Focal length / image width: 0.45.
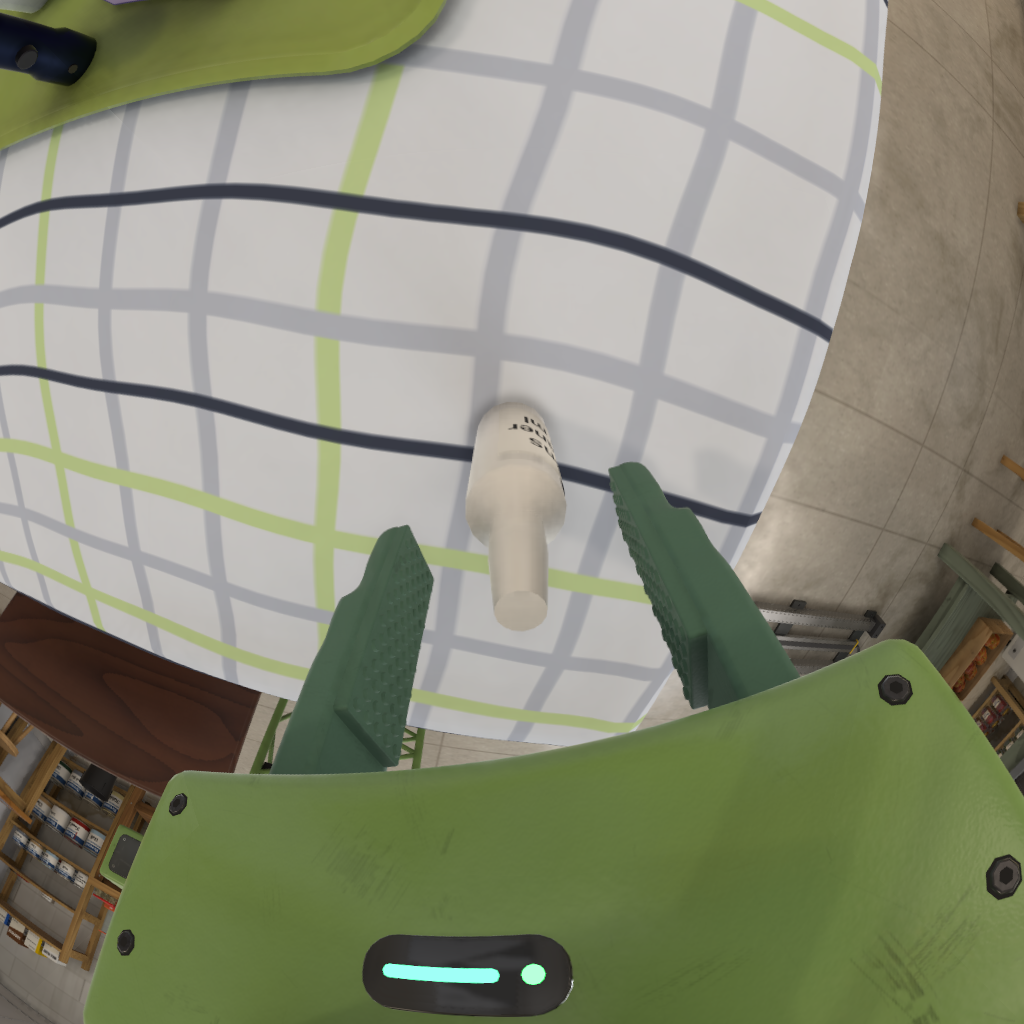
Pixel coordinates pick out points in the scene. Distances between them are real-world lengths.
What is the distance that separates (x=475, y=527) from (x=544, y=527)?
0.022 m

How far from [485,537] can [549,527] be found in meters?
0.019

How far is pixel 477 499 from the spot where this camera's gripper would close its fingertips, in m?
0.015

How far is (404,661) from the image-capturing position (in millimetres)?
107

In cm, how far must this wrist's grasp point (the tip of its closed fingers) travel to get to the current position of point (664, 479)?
10.5

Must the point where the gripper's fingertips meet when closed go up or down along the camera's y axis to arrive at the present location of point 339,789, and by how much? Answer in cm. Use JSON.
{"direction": "down", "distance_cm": 3.3}

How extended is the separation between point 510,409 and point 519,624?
109mm

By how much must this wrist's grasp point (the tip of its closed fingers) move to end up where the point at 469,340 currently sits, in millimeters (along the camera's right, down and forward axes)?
(-19, -74, 43)

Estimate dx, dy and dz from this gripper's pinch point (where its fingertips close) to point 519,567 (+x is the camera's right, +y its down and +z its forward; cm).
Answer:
(0.1, 1.2, -4.0)

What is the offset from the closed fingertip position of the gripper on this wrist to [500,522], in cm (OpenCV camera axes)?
(-0.4, 0.2, -2.1)

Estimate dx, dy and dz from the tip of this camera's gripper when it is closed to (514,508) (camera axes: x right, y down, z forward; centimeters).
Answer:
(0.0, -0.2, -1.7)

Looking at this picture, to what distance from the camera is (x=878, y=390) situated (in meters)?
0.953

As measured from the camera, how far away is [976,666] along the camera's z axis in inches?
48.94

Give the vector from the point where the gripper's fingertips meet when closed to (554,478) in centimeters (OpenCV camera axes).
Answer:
(1.2, -1.1, -0.5)

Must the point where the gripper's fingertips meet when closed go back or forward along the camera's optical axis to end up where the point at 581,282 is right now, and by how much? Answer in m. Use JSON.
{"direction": "forward", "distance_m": 0.031}

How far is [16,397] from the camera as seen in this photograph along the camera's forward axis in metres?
0.180

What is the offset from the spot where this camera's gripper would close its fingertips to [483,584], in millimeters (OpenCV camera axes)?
(-17, 38, 103)

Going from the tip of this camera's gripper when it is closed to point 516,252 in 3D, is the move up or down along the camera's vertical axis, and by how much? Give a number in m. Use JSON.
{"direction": "up", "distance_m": 0.108}

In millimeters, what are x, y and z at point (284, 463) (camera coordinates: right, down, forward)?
(-115, -24, 213)

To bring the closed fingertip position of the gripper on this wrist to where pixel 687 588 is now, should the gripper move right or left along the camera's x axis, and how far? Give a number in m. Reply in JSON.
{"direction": "right", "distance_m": 0.030}
